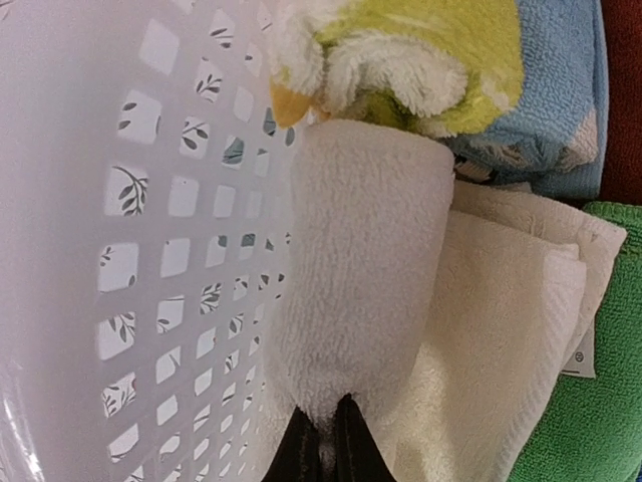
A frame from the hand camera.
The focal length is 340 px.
- How far would I have to move to get from the spot at pixel column 327, row 21 to the spot at pixel column 466, row 232 in a straight line, in metres?
- About 0.073 m
- What's the 3D distance the spot at pixel column 610, row 256 to the spot at pixel column 239, row 135, in metres?
- About 0.091 m
- How far back is the spot at pixel column 466, row 232 relative to the spot at pixel column 327, row 21, as seen by the camera, in metres?
- About 0.051 m
